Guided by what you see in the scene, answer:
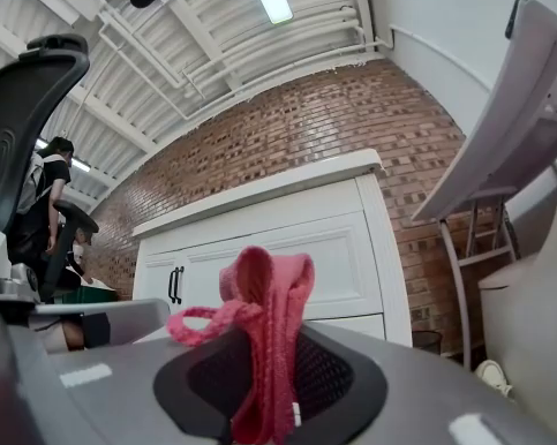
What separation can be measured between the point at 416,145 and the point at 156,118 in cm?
339.9

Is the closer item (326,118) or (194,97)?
(326,118)

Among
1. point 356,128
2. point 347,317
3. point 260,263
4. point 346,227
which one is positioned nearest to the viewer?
point 260,263

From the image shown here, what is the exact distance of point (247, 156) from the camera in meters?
1.429

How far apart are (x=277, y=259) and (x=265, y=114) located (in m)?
1.873

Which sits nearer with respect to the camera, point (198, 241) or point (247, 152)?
point (198, 241)

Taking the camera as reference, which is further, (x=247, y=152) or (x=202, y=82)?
(x=202, y=82)

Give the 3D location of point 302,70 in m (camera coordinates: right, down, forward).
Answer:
(0.302, -1.863, 1.759)

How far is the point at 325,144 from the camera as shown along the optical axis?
1.180m

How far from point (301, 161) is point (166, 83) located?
2326 millimetres

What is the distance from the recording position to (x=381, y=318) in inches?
11.41

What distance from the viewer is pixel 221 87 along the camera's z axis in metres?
2.018

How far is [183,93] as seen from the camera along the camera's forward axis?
1986 millimetres

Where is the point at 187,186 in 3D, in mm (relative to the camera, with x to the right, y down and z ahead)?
(-915, -373, 1621)

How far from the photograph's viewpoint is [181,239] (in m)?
0.595

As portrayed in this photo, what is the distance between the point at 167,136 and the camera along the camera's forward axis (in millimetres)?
2561

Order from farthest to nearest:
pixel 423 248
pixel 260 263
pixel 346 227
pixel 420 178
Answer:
pixel 420 178 → pixel 423 248 → pixel 346 227 → pixel 260 263

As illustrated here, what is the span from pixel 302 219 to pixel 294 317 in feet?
1.185

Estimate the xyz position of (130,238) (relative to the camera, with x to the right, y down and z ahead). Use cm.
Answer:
(-183.3, 17.7, 176.9)

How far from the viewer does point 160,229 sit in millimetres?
643

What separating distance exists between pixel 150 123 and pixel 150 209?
5.659ft

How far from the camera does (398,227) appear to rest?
0.808m

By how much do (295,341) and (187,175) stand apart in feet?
6.473
